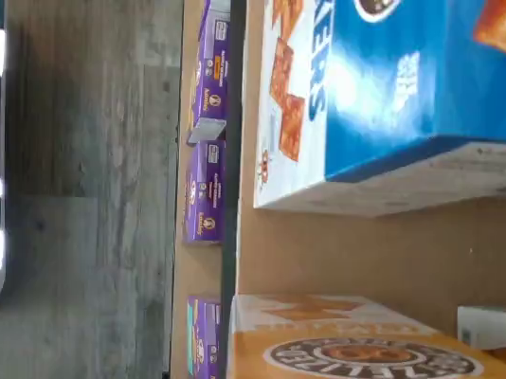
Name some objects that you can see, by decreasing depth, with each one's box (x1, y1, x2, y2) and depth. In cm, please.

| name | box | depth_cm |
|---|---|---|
| purple snack box | [187, 6, 230, 145] | 79.0 |
| purple snack box | [184, 140, 226, 243] | 78.3 |

